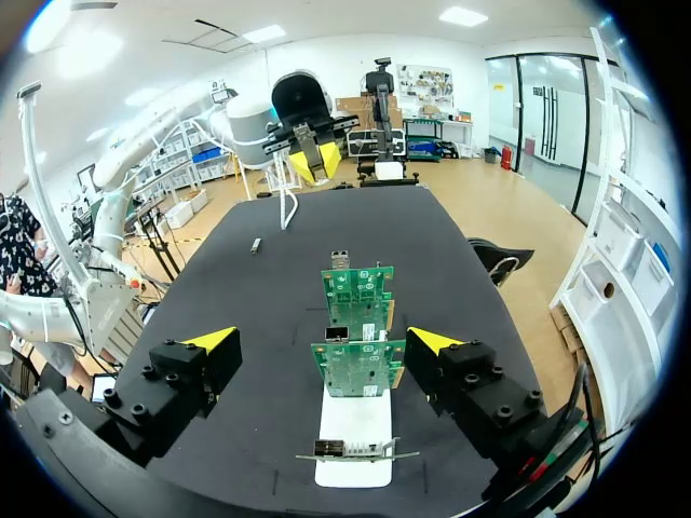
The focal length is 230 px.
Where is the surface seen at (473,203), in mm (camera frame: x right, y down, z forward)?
(1550, -528, 2100)

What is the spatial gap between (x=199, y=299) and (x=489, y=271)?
3.154 feet

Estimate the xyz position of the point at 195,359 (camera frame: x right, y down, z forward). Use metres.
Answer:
(-0.046, 0.037, 0.062)

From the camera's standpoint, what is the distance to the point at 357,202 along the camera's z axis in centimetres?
65.0

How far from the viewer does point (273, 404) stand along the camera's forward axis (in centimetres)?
23.2

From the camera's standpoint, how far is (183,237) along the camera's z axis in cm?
237.3

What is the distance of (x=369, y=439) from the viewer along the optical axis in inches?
7.14

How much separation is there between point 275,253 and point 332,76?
12.211ft

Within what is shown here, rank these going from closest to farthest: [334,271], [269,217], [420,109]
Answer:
[334,271], [269,217], [420,109]

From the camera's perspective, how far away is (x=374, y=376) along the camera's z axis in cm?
17.0

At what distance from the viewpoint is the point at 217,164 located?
13.283ft

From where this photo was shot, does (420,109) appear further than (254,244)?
Yes

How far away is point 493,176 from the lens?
2725mm

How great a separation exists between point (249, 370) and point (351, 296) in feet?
0.622

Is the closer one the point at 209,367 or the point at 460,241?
the point at 209,367

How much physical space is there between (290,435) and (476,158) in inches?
192.59

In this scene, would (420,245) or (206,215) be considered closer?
(420,245)

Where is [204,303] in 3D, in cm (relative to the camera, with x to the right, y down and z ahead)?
(-24.6, 10.1, 38.8)

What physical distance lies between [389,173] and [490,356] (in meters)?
2.369

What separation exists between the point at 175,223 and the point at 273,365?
3193 mm

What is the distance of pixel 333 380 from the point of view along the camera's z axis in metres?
0.178

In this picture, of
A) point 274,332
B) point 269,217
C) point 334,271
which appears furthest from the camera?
point 269,217

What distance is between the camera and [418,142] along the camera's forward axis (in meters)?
3.290
